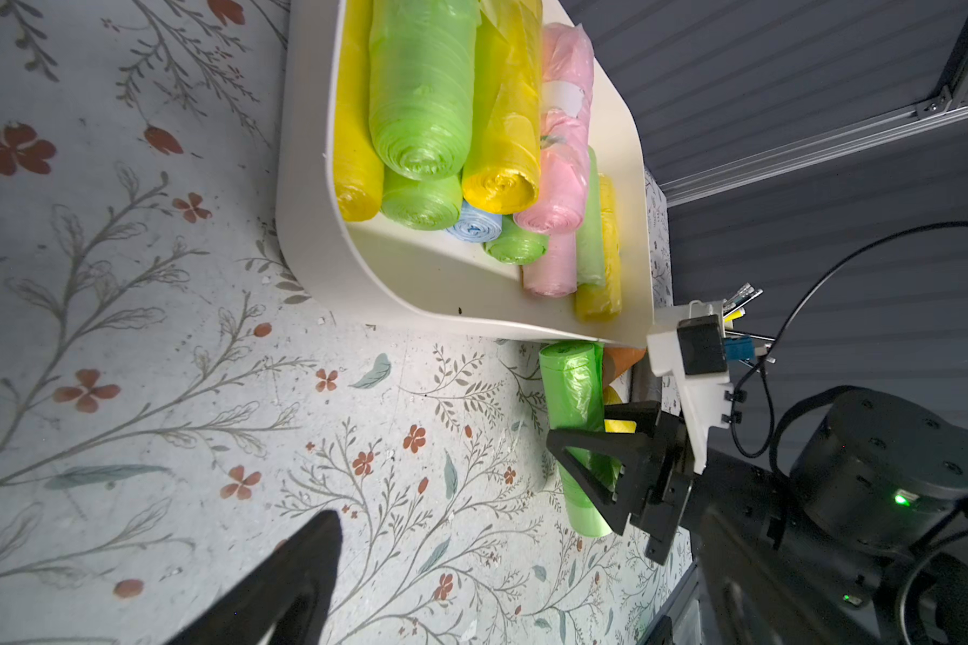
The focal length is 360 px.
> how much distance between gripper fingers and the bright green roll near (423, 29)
19.2 cm
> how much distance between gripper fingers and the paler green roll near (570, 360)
17.1 cm
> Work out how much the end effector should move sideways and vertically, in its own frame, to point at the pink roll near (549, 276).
right 2.8 cm, down 2.4 cm
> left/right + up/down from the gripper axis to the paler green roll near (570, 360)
right 3.8 cm, down 5.3 cm
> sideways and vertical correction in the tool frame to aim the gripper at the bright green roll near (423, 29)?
left 4.3 cm, up 12.4 cm
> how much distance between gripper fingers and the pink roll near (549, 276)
24.1 cm
